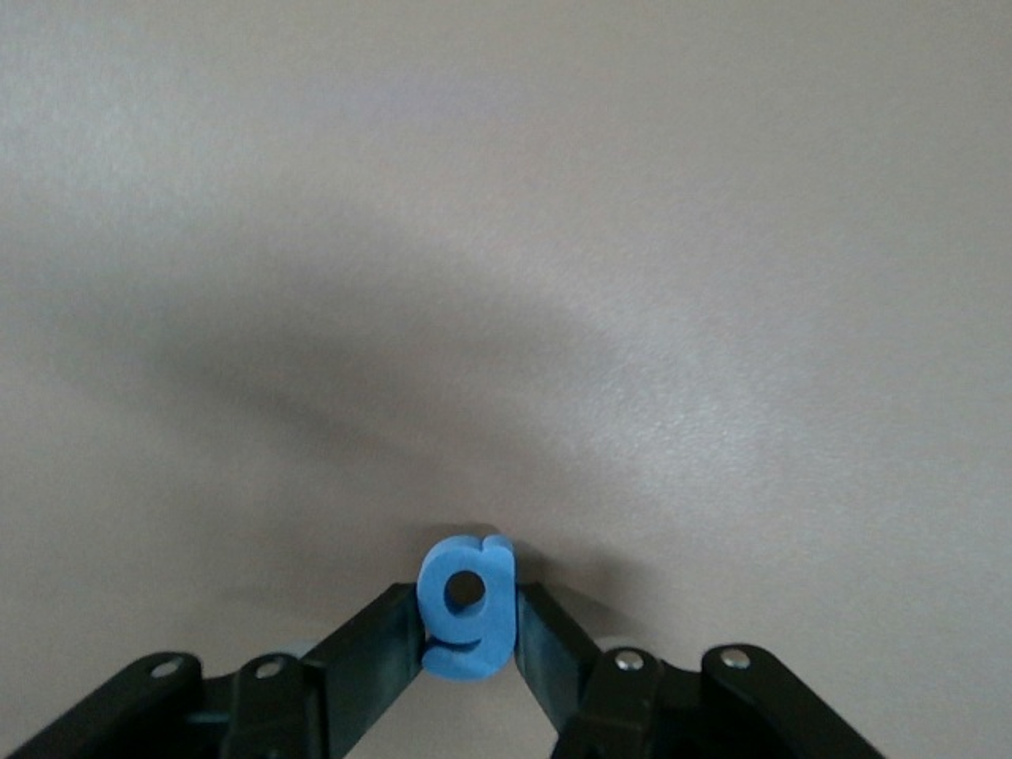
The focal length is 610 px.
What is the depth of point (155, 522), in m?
0.154
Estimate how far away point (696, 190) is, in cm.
15.5
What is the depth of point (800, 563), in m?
0.158
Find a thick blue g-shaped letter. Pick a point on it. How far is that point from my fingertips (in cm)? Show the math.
Where the fingertips would meet: at (469, 604), depth ≈ 16.4 cm
Thick blue g-shaped letter: at (472, 641), depth ≈ 14.3 cm
Ahead = object depth − fingertip depth = 14.3 − 16.4 = -2.1 cm
Right of the fingertips ≈ 0.2 cm
Down from the fingertips ≈ 0.1 cm
Straight-line distance = √(ahead² + right² + down²) = √((-2.1)² + 0.2² + 0.1²) = 2.1 cm
